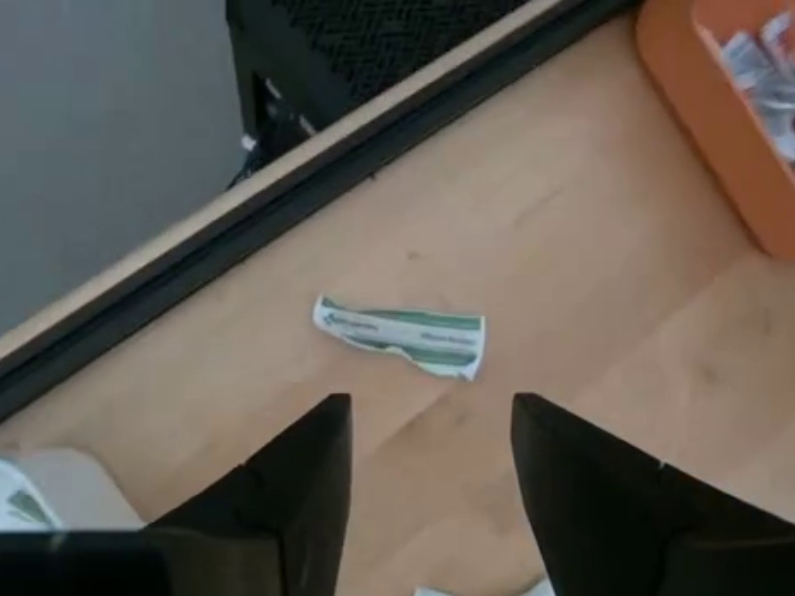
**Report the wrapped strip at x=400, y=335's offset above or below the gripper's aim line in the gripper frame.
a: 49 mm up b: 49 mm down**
b

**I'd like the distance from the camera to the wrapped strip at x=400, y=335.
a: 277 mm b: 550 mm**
a

